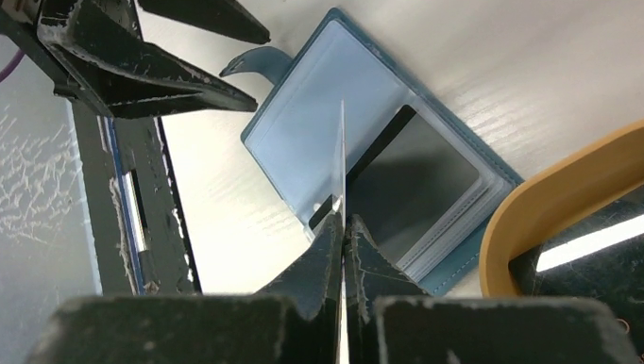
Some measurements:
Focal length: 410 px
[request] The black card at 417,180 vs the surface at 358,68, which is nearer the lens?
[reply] The black card at 417,180 is in front.
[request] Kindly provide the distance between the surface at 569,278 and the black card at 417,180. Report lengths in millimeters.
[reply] Best guess: 73 mm.
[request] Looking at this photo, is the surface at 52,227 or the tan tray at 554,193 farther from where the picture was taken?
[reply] Probably the surface at 52,227.
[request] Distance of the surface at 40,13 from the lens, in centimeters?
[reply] Estimated at 15.5 cm.
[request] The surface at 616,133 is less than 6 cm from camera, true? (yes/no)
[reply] No.
